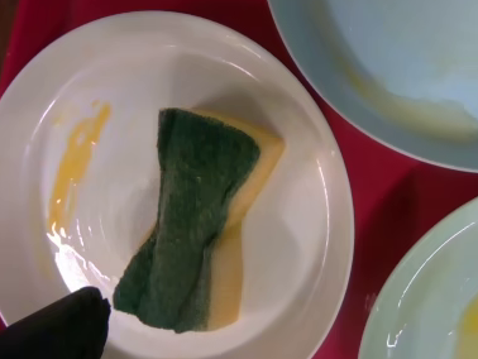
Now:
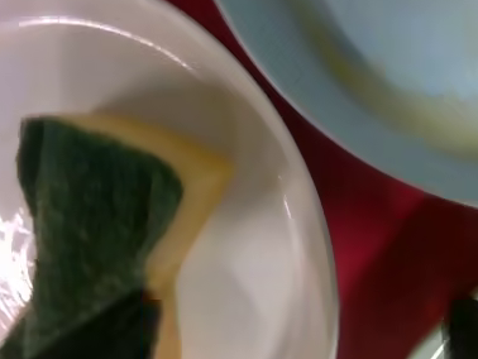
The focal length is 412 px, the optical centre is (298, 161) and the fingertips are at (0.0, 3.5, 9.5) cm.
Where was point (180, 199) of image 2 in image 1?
[257, 158]
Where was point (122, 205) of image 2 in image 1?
[221, 162]
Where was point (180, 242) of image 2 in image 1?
[250, 193]
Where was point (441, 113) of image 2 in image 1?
[422, 110]
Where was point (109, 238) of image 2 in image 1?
[211, 183]
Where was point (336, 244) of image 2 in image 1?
[354, 197]
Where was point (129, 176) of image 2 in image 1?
[228, 143]
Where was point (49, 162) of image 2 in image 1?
[180, 134]
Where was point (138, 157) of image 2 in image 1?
[234, 132]
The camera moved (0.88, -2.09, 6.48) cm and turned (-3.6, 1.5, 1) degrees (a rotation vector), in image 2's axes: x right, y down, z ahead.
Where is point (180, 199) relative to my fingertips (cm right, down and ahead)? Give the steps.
In image 1: (257, 158)
Lens distortion: small
Without the rotation = (257, 158) rotated by (3.6, -1.5, -1) degrees = (246, 133)
Shift in x = 246 - 180 = 66 px
Pixels from centre = 246 - 298 = -52 px
Depth = (focal length × move right - pixels from centre × move ahead) / shift = (412 × 0.88 - (-52) × 6.48) / 66 = (362.56 - (-336.96)) / 66 = 699.52 / 66 = 10.6 cm
Right of the camera = (x - centre x) × depth / focal length = (180 - 298) × 10.6 / 412 = -3.0 cm
Down from the camera = (y - centre y) × depth / focal length = (199 - 161) × 10.6 / 412 = 1.0 cm
From the fingertips = (right, down, depth) - fingertips = (-3.0, 1.0, 10.6) - (0.0, 3.5, 9.5) = (-3.0, -2.5, 1.1) cm
Between the fingers? no
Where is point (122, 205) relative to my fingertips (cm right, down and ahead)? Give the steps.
In image 1: (221, 162)
Lens distortion: small
Without the rotation = (221, 162) rotated by (3.6, -1.5, -1) degrees = (209, 137)
Shift in x = 209 - 122 = 87 px
Pixels from centre = 209 - 298 = -89 px
Depth = (focal length × move right - pixels from centre × move ahead) / shift = (412 × 0.88 - (-89) × 6.48) / 87 = (362.56 - (-576.72)) / 87 = 939.28 / 87 = 10.8 cm
Right of the camera = (x - centre x) × depth / focal length = (122 - 298) × 10.8 / 412 = -4.6 cm
Down from the camera = (y - centre y) × depth / focal length = (205 - 161) × 10.8 / 412 = 1.2 cm
From the fingertips = (right, down, depth) - fingertips = (-4.6, 1.2, 10.8) - (0.0, 3.5, 9.5) = (-4.6, -2.3, 1.3) cm
Between the fingers? no
